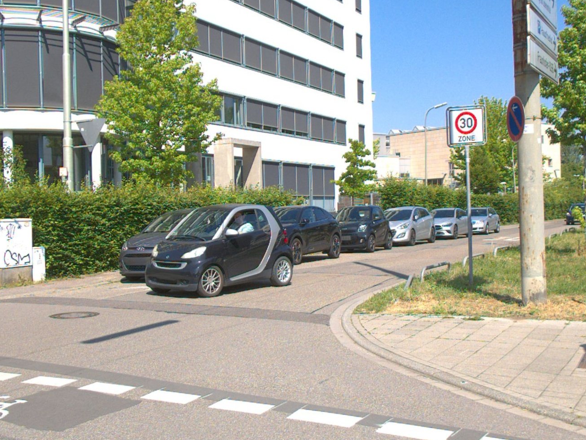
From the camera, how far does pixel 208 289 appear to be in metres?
12.4

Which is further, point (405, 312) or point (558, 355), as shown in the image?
point (405, 312)

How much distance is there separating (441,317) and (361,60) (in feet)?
150

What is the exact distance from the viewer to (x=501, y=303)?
9.61 meters

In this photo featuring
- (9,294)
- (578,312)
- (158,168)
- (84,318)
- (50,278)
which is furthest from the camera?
(158,168)

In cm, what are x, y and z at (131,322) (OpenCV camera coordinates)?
(-205, 124, 920)

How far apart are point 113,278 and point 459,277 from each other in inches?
277

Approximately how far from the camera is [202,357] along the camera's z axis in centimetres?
705

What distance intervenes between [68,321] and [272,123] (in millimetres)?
32869

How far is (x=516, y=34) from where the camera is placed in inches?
391

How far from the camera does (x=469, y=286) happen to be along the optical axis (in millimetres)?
11275

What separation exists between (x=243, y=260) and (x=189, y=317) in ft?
12.9

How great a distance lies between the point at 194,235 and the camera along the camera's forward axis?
12.9 metres

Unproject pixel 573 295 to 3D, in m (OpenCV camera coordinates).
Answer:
(3.84, 0.99, 10.13)

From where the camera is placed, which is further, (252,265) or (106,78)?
(106,78)

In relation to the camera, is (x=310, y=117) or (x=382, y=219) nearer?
(x=382, y=219)

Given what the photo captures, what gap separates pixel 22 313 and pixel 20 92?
14256 millimetres

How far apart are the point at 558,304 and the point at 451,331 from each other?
195 centimetres

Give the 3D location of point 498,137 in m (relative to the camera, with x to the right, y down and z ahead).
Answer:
(21.54, -8.25, 77.18)

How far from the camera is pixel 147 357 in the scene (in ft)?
23.0

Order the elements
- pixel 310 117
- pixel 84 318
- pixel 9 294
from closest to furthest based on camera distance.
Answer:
pixel 84 318
pixel 9 294
pixel 310 117

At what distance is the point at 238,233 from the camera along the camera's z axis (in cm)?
1307

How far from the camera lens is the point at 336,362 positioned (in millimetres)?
6813
